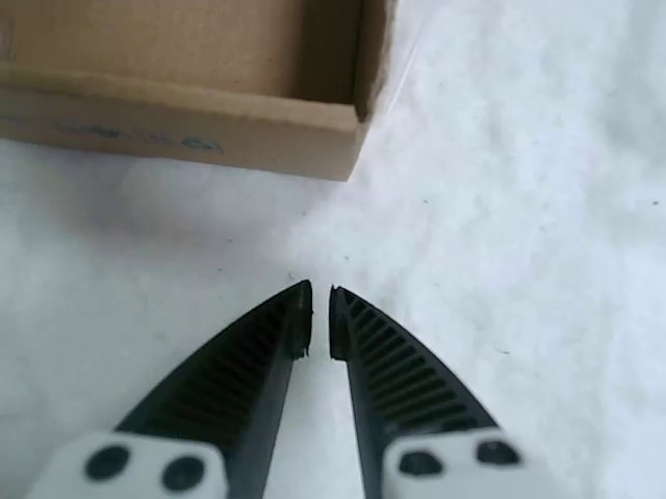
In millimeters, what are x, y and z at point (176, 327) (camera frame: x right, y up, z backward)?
(-57, -27, -160)

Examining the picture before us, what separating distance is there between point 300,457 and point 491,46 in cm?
15.7

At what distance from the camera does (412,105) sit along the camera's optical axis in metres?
0.165

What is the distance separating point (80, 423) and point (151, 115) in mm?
109

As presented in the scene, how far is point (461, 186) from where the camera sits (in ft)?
0.538

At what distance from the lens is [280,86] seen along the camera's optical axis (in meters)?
0.159

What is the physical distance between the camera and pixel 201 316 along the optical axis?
16.1cm

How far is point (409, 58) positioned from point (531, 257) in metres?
0.081

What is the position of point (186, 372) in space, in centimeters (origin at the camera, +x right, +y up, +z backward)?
(-3.3, -2.6, -10.0)

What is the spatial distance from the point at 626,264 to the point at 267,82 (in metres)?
0.138

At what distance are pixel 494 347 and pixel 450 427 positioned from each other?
0.079m

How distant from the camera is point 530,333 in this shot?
0.161 metres

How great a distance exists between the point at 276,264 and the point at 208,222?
1.09 inches

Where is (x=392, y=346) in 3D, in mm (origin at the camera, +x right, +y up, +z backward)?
(12, -23, -112)

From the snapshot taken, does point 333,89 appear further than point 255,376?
Yes

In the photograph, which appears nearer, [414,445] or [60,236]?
[414,445]

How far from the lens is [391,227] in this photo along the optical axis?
16.3 cm

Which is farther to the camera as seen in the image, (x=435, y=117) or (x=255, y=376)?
(x=435, y=117)

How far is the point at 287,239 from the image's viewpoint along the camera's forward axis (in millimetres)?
164

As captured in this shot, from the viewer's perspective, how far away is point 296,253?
0.164 m

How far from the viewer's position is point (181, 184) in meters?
0.165
